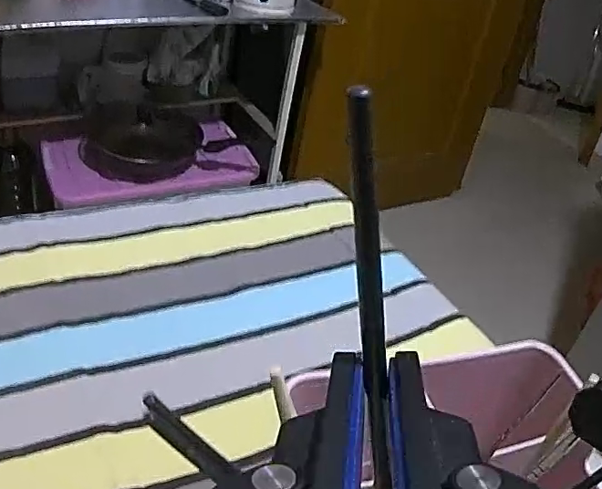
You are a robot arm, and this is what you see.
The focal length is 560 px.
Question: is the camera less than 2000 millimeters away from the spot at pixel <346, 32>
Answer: yes

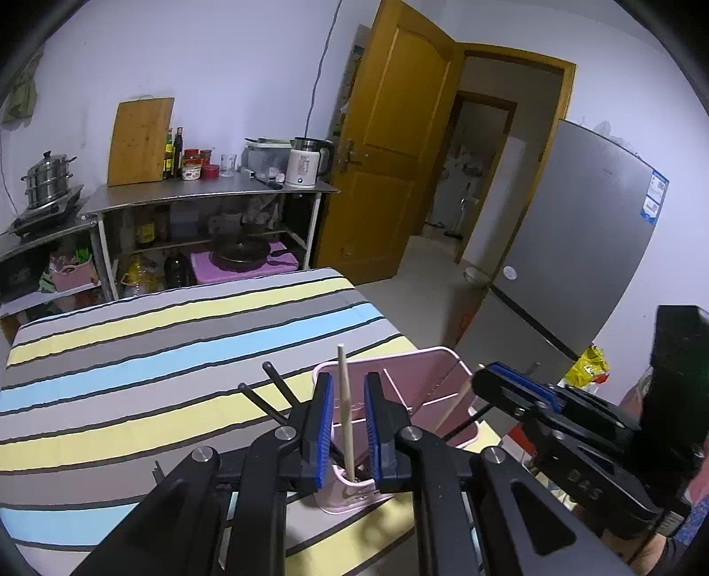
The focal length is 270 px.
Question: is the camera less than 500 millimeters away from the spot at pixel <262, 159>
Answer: no

